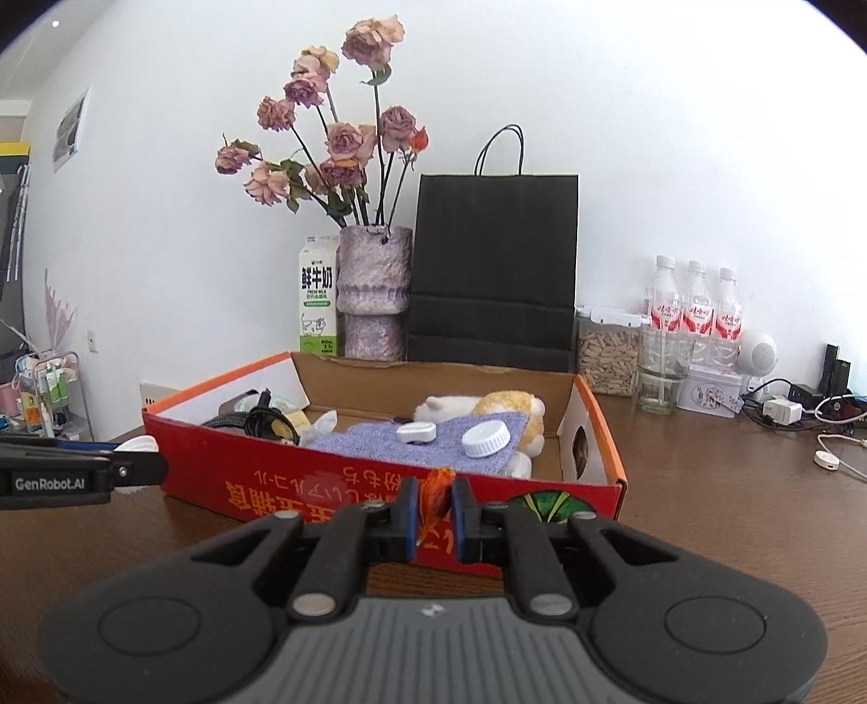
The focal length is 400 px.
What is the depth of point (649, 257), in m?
0.59
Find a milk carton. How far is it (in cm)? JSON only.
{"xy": [317, 260], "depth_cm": 67.5}
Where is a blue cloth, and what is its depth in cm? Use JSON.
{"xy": [371, 441], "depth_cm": 29.2}
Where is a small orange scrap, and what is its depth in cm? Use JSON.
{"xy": [434, 495], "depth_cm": 13.0}
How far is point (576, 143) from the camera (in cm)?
57.1
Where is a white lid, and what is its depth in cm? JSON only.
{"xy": [486, 438], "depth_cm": 23.7}
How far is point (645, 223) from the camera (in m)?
0.58
